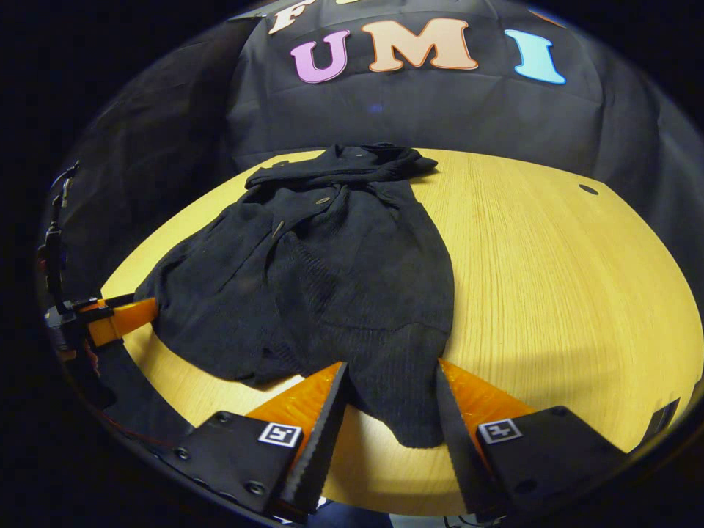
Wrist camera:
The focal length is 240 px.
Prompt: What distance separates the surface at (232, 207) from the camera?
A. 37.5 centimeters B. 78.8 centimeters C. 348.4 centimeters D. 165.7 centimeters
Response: A

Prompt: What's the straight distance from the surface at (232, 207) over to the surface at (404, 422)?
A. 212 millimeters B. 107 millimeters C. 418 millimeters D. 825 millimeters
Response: C

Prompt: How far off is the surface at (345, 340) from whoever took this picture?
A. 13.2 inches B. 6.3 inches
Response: B

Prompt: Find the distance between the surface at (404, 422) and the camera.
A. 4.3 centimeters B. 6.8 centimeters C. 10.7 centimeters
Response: C

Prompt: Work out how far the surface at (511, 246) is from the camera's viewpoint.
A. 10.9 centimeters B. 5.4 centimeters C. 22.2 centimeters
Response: C

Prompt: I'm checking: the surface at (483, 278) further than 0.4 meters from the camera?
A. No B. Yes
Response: A

